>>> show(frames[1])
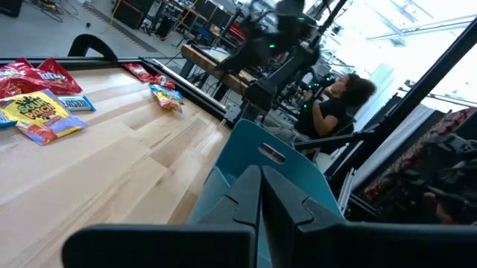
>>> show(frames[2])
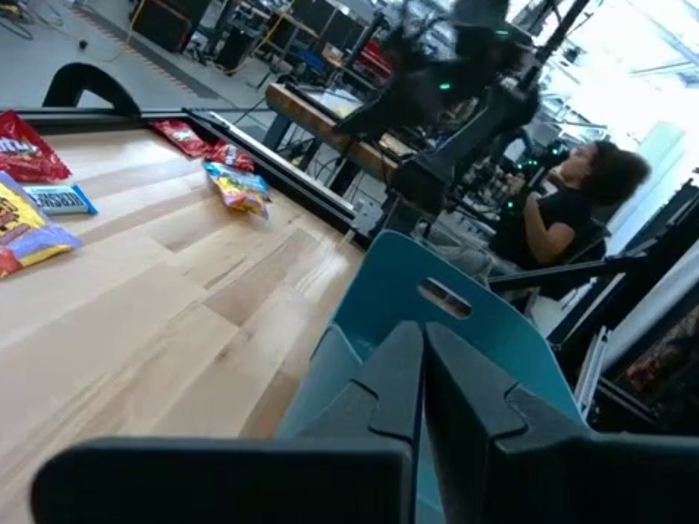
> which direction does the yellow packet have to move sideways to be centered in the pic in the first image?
right
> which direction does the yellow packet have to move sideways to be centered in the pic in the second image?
right
